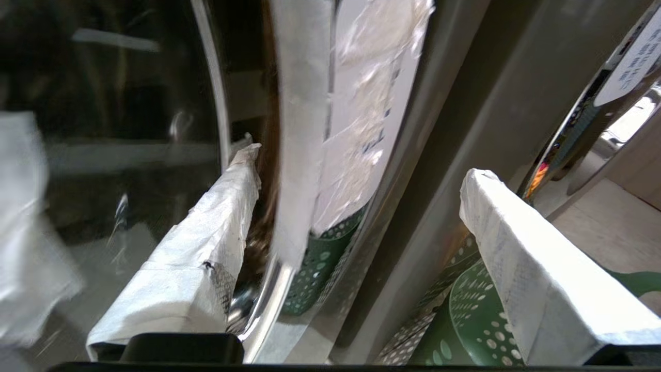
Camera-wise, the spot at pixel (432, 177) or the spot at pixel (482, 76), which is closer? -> spot at pixel (482, 76)
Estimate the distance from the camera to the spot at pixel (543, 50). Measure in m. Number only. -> 0.185
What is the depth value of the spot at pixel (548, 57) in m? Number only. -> 0.189
